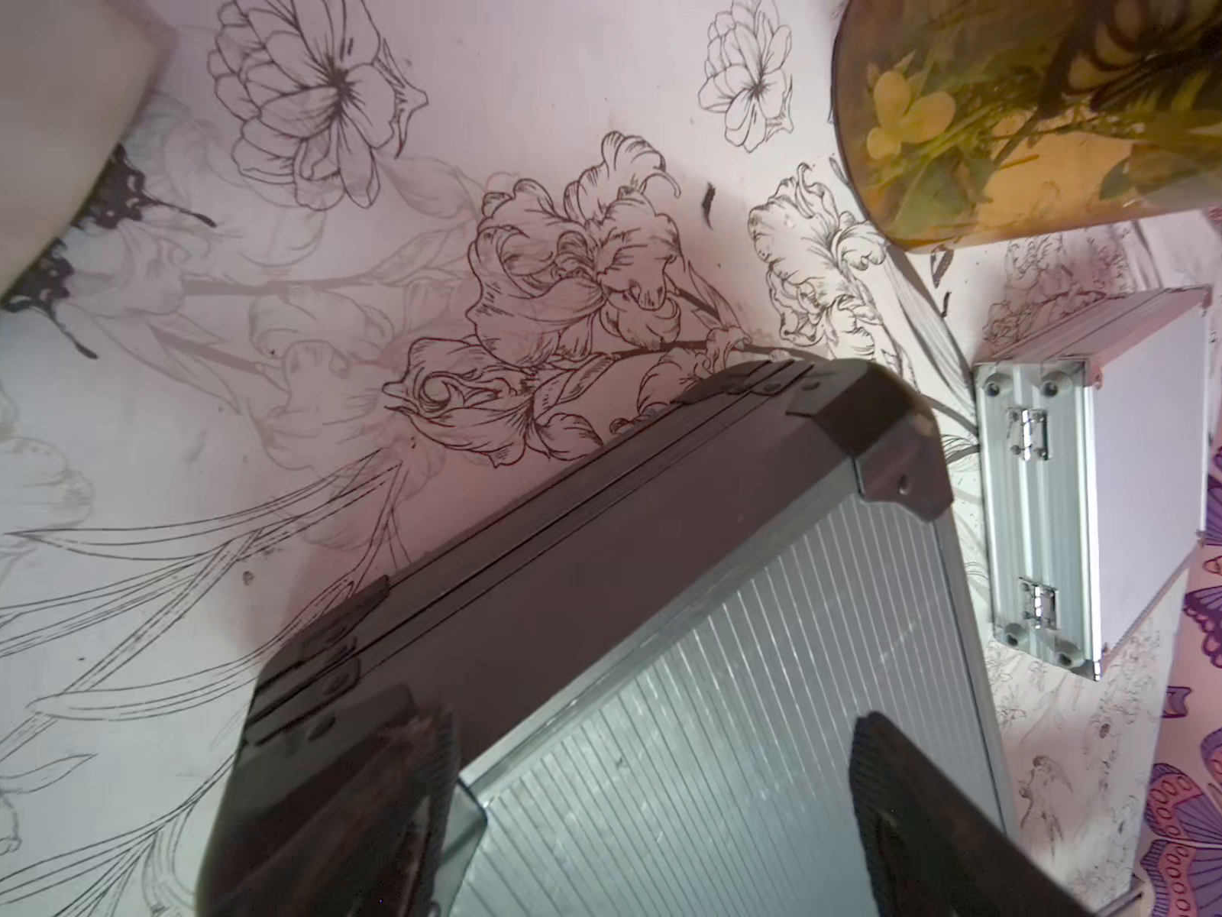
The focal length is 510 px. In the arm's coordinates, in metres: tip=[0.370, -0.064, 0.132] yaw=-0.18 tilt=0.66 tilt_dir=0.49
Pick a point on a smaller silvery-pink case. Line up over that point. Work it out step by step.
Smaller silvery-pink case: pixel (1139, 475)
Going straight down, the gripper lands at: (609, 685)
Error right in the picture ≈ 0.414 m
Error up in the picture ≈ 0.010 m
Picture right, in the arm's axes = (cos(yaw), sin(yaw)) = (cos(-0.18), sin(-0.18)) = (0.984, -0.179)
Picture up, in the arm's axes = (-sin(yaw), cos(yaw)) = (0.179, 0.984)
Move = error right · picture right + error up · picture up = 0.414 · (0.984, -0.179) + 0.010 · (0.179, 0.984) = (0.409, -0.064) m
Goal = tip + move = (0.370, -0.064) + (0.409, -0.064) = (0.779, -0.128) m
Length of the move = √(0.409² + (-0.064)²) = 0.414 m
Already lined up (within 0.02 m)? 0.414 ≥ 0.02, so no
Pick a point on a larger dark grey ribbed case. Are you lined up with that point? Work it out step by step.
Larger dark grey ribbed case: pixel (783, 605)
Going straight down, the gripper lands at: (609, 685)
Error right in the picture ≈ 0.051 m
Error up in the picture ≈ 0.007 m
Picture right, in the arm's axes = (cos(yaw), sin(yaw)) = (cos(-0.18), sin(-0.18)) = (0.984, -0.179)
Picture up, in the arm's axes = (-sin(yaw), cos(yaw)) = (0.179, 0.984)
Move = error right · picture right + error up · picture up = 0.051 · (0.984, -0.179) + 0.007 · (0.179, 0.984) = (0.051, -0.002) m
Goal = tip + move = (0.370, -0.064) + (0.051, -0.002) = (0.421, -0.066) m
Length of the move = √(0.051² + (-0.002)²) = 0.051 m
Lined up (within 0.02 m)? 0.051 ≥ 0.02, so no
